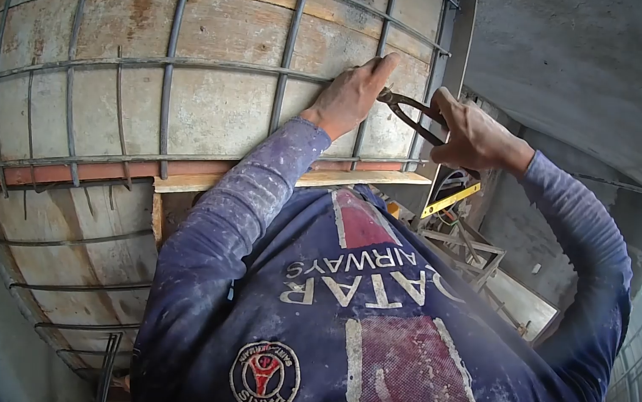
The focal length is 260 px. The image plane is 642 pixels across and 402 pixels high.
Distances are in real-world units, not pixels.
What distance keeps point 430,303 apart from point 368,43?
401mm

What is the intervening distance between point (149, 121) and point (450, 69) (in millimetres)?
618

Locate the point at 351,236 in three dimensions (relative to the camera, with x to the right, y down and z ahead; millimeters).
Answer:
(35, 42, 299)

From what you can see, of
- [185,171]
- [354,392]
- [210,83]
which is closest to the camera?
[354,392]

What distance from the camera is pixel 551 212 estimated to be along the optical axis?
221 millimetres

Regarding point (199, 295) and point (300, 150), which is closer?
point (199, 295)

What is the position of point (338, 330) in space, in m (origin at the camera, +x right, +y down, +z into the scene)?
(0.012, 0.096, 0.174)

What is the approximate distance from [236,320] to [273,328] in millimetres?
32

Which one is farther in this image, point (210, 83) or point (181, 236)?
point (210, 83)

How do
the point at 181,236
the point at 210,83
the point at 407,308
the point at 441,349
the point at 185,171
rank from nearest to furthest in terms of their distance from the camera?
1. the point at 441,349
2. the point at 407,308
3. the point at 181,236
4. the point at 210,83
5. the point at 185,171

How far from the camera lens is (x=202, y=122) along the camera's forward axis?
31.4 centimetres

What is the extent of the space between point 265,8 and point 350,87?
16.4cm

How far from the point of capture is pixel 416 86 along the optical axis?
19.07 inches

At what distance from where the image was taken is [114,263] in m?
0.42

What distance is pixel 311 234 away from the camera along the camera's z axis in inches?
12.34

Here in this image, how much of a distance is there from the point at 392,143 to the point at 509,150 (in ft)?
0.98

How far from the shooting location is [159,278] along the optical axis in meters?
0.21

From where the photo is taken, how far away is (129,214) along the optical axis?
39.8 cm

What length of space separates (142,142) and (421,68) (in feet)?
1.75

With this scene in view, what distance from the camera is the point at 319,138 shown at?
32.9 centimetres

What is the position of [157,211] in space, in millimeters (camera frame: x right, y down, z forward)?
(-199, 17, 271)

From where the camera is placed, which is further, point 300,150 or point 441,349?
point 300,150

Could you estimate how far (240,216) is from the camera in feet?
0.91
